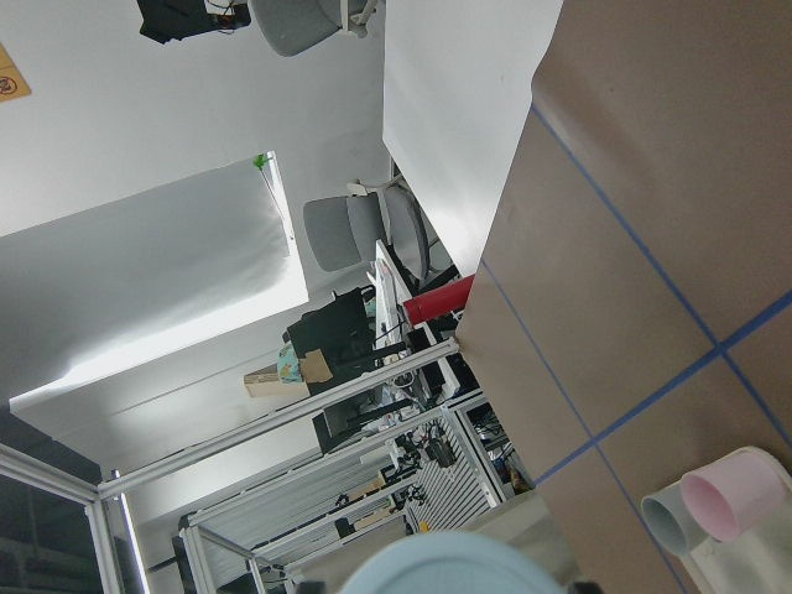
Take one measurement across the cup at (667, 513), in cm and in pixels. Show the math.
Actual span ~ 8.1 cm
Edge pixels: (657, 493), (688, 552)
Span in pixels = sqrt((688 - 657)**2 + (552 - 493)**2) = 67 px
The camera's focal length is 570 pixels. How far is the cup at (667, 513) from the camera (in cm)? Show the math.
Depth = focal length * actual span / span in pixels = 570 * 8.1 / 67 = 68.9 cm
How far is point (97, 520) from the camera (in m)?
1.23
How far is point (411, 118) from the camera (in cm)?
149.8
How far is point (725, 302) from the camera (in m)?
0.60
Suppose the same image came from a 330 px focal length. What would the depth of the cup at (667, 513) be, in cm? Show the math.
Depth = focal length * actual span / span in pixels = 330 * 8.1 / 67 = 39.9 cm
